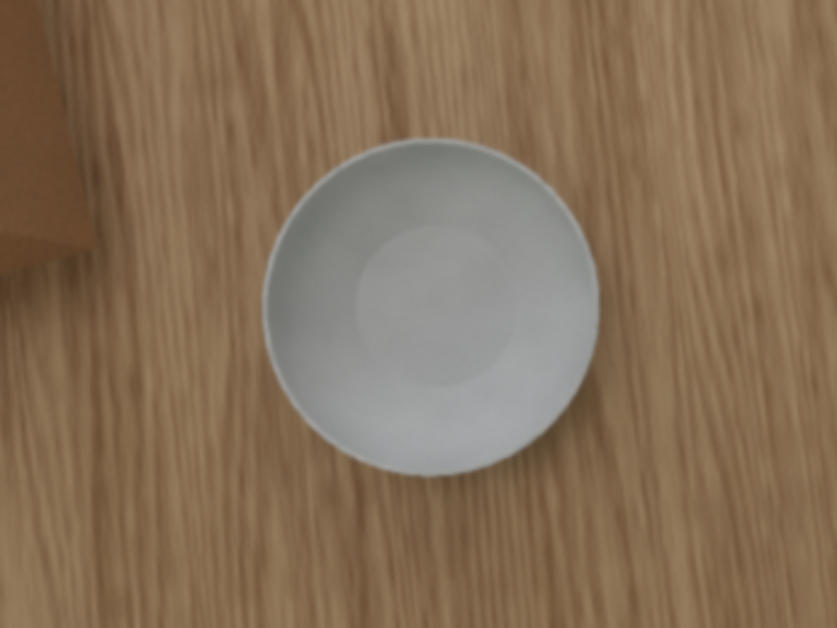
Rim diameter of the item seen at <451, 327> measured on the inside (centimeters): 11
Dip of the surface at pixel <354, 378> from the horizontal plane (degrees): 36
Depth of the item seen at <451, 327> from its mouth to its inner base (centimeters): 4
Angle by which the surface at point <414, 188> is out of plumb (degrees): 49
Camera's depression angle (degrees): 86
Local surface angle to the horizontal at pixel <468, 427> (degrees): 44
